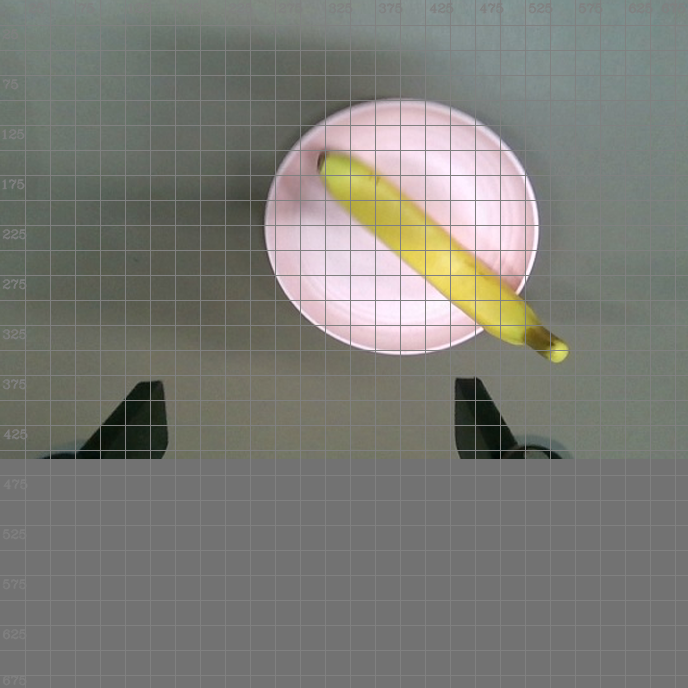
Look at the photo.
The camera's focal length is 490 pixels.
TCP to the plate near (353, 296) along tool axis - 22.5 centimeters
